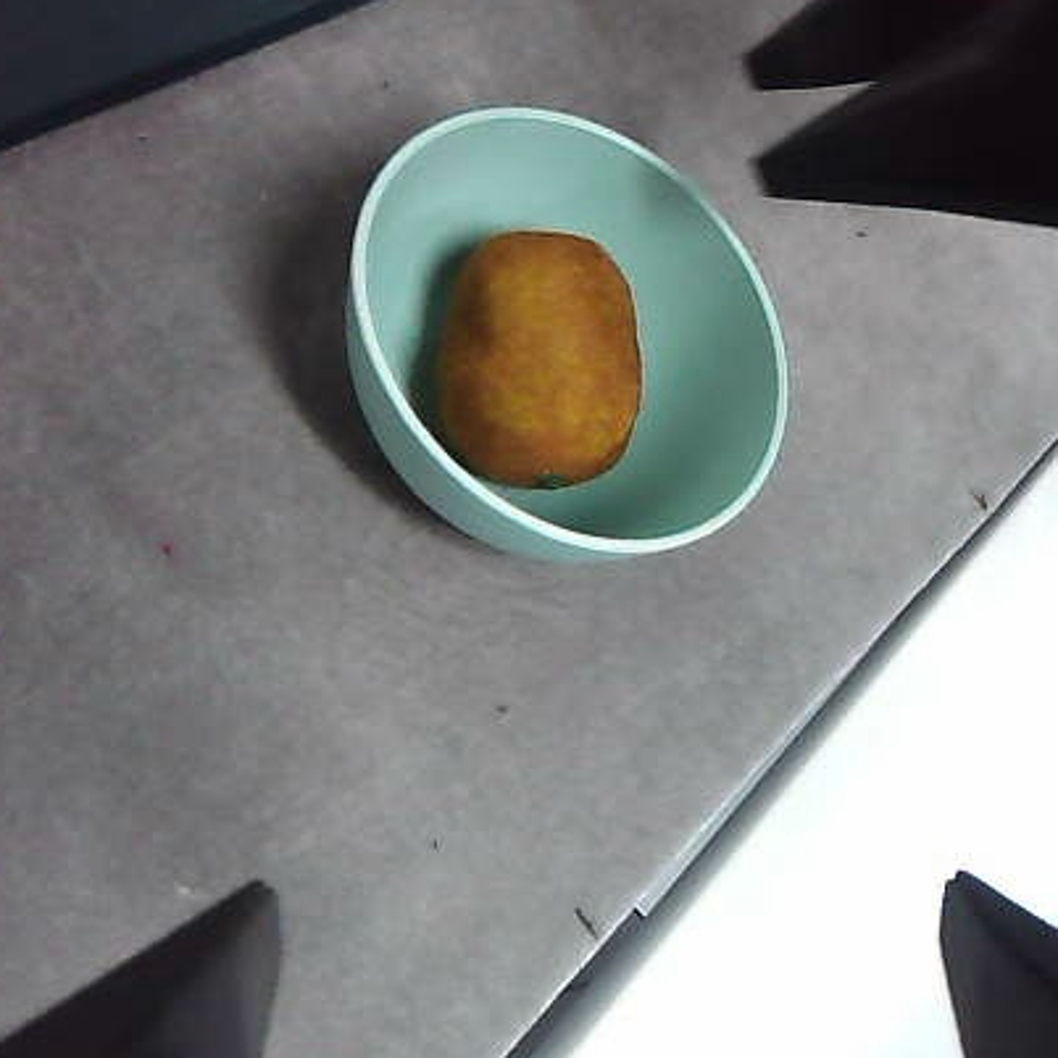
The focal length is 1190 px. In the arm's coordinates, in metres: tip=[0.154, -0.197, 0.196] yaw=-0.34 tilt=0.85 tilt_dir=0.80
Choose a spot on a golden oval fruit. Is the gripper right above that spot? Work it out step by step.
Golden oval fruit: pixel (538, 353)
Where the gripper would land: (286, 1029)
Error right in the image ≈ 0.037 m
Error up in the image ≈ 0.159 m
Image right, in the arm's axes = (cos(yaw), sin(yaw)) = (cos(-0.34), sin(-0.34)) = (0.943, -0.333)
Image up, in the arm's axes = (-sin(yaw), cos(yaw)) = (0.333, 0.943)
Move = error right * image right + error up * image up = 0.037 * (0.943, -0.333) + 0.159 * (0.333, 0.943) = (0.088, 0.138) m
New position = tip + move = (0.154, -0.197) + (0.088, 0.138) = (0.242, -0.059) m
Length of the move = sqrt(0.088^2 + 0.138^2) = 0.164 m
Lined up (within 0.02 m)? 0.164 >= 0.02, so no
